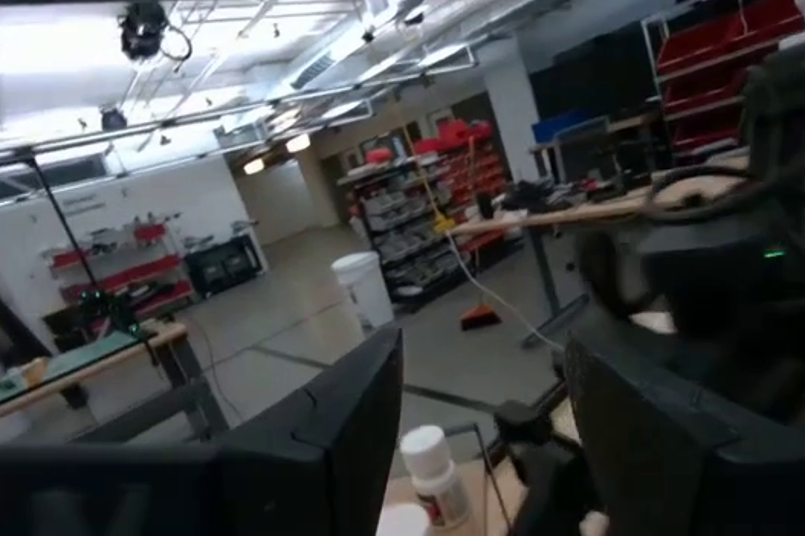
**I'm about to grab the white cap located at (425,451). How wide is it, in cm? Leave out the unit.**
3.1

